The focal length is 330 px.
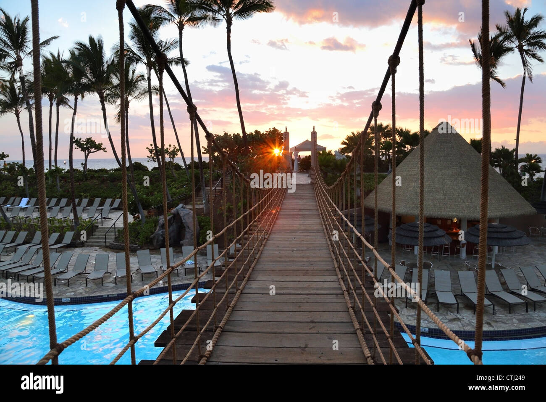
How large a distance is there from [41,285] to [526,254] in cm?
1592

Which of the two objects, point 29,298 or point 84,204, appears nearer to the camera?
point 29,298

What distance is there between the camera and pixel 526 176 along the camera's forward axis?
60.4 feet

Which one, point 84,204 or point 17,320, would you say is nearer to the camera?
point 17,320

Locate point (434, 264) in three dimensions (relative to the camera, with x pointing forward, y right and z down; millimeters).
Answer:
(11023, 5378, 2105)

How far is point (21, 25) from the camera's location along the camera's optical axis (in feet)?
46.7

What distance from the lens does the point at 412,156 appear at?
1560 centimetres

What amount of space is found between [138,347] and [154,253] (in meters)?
5.51

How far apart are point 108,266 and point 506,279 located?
10.9 meters

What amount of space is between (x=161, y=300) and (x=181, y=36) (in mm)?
11886

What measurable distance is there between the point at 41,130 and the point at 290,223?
269 inches

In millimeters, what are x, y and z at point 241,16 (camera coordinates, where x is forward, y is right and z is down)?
(14961, -1433, -8324)

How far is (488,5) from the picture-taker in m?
1.11

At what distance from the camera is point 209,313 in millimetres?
2975

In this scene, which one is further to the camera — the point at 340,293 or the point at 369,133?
the point at 369,133

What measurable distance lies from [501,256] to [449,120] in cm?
643

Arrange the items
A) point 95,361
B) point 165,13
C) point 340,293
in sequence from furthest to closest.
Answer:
point 165,13, point 95,361, point 340,293

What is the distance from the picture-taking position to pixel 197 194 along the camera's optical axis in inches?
692

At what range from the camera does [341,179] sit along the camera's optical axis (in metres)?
7.05

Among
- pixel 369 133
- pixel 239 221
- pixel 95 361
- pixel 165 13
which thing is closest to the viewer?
pixel 95 361

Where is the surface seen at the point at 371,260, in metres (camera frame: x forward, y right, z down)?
(11.12, 3.31, 2.01)

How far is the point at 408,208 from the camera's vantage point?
44.4 ft

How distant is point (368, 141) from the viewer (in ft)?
78.7
